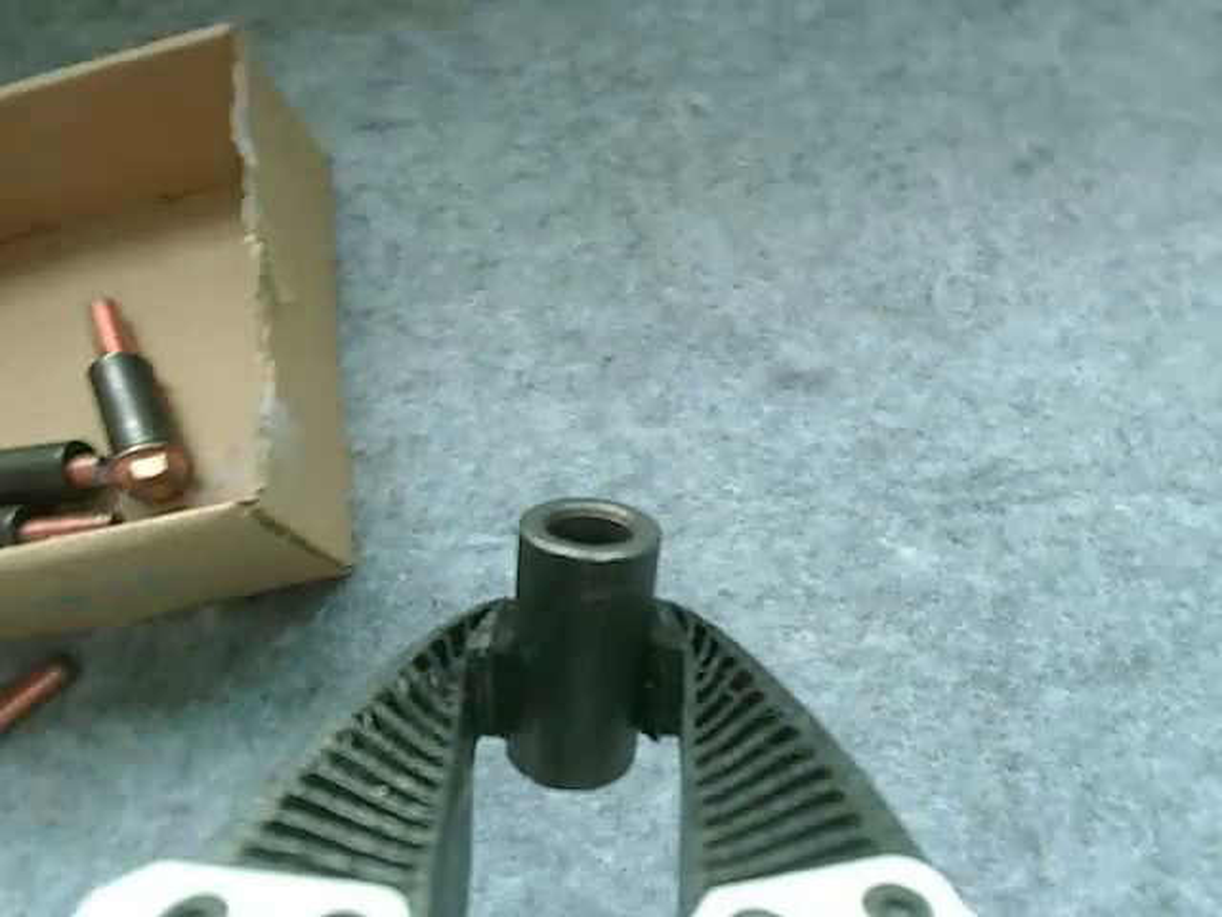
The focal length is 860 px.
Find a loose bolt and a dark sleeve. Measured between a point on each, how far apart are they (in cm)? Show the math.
Loose bolt: at (29, 694), depth ≈ 22.1 cm
Dark sleeve: at (583, 575), depth ≈ 10.7 cm
Gap across the image ≈ 15.6 cm
Depth gap = 22.1 − 10.7 = 11.4 cm
Total distance = √(gap across the image² + depth gap²) = √(15.6² + 11.4²) = 19.3 cm
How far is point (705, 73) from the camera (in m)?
0.275
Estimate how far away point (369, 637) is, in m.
0.220
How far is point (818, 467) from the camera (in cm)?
21.9
